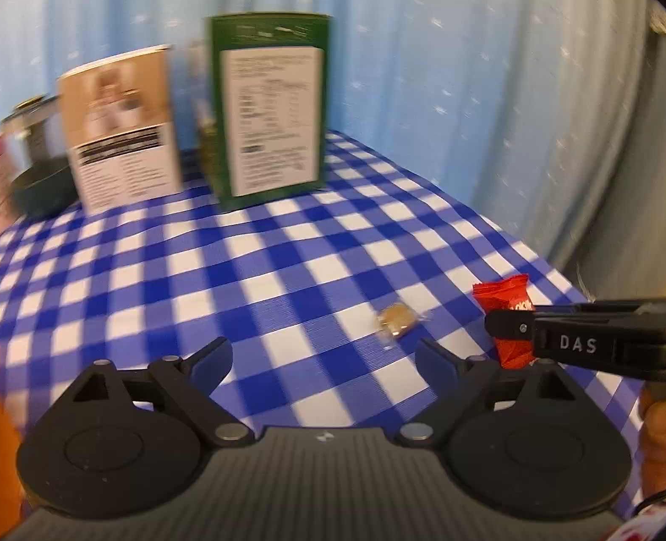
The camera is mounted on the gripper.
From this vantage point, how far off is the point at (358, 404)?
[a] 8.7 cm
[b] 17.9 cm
b

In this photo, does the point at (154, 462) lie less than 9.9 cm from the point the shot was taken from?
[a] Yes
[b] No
a

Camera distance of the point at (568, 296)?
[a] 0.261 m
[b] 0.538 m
a

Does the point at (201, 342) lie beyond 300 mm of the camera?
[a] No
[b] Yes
a

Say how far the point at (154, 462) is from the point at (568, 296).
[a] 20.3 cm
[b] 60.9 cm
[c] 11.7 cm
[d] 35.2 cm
d

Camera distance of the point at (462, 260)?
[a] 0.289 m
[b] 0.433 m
a

